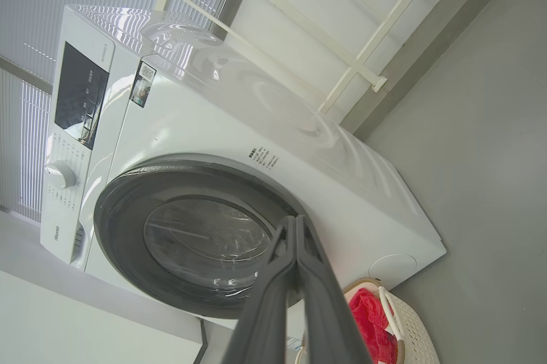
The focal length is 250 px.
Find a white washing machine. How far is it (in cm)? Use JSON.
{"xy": [193, 154], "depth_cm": 43.2}
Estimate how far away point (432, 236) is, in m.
0.514
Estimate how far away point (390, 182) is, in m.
0.625
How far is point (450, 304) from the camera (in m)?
0.491
